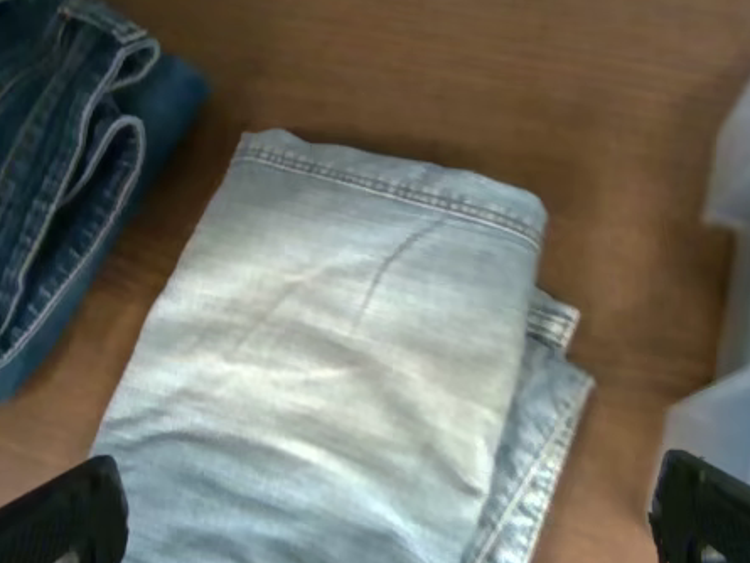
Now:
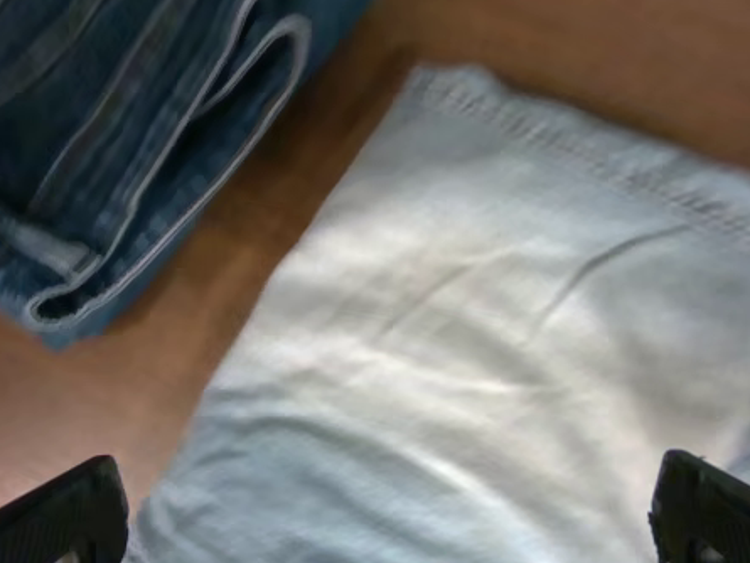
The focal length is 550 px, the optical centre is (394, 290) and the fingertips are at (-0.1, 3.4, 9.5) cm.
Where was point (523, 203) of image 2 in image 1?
[328, 223]
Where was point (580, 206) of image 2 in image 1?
[369, 218]
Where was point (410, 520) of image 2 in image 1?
[272, 495]
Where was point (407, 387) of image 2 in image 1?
[261, 387]
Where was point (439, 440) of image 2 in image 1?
[290, 426]
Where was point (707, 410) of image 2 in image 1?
[482, 359]
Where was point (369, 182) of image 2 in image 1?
[212, 230]
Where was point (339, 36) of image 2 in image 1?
[182, 122]
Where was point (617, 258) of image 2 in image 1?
[404, 253]
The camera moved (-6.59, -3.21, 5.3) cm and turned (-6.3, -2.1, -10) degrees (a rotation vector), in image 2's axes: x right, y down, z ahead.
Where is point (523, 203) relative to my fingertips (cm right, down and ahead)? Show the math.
Match in image 1: (328, 223)
Lens distortion: small
Corrected for the turn = (328, 223) rotated by (6.3, 2.1, 10) degrees = (365, 152)
Shift in x = 365 - 523 = -158 px
Pixels from centre = 365 - 394 = -29 px
Depth = (focal length * move right - pixels from centre * move ahead) / shift = (550 * (-6.59) - (-29) * 5.3) / (-158) = (-3624.5 - (-153.7)) / (-158) = -3470.8 / (-158) = 22.0 cm
Right of the camera = (x - centre x) * depth / focal length = (523 - 394) * 22.0 / 550 = 5.2 cm
Down from the camera = (y - centre y) * depth / focal length = (203 - 290) * 22.0 / 550 = -3.5 cm
Offset = (right, down, depth) - fingertips = (5.2, -3.5, 22.0) - (-0.1, 3.4, 9.5) = (5.3, -6.9, 12.5) cm
Between the fingers? no
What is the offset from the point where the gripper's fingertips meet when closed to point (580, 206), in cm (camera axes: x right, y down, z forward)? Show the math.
Match in image 1: (369, 218)
Lens distortion: small
Corrected for the turn = (369, 218) rotated by (6.3, 2.1, 10) degrees = (407, 154)
Shift in x = 407 - 580 = -173 px
Pixels from centre = 407 - 394 = 13 px
Depth = (focal length * move right - pixels from centre * move ahead) / shift = (550 * (-6.59) - 13 * 5.3) / (-173) = (-3624.5 - 68.9) / (-173) = -3693.4 / (-173) = 21.3 cm
Right of the camera = (x - centre x) * depth / focal length = (580 - 394) * 21.3 / 550 = 7.2 cm
Down from the camera = (y - centre y) * depth / focal length = (206 - 290) * 21.3 / 550 = -3.3 cm
Offset = (right, down, depth) - fingertips = (7.2, -3.3, 21.3) - (-0.1, 3.4, 9.5) = (7.3, -6.7, 11.8) cm
Between the fingers? no
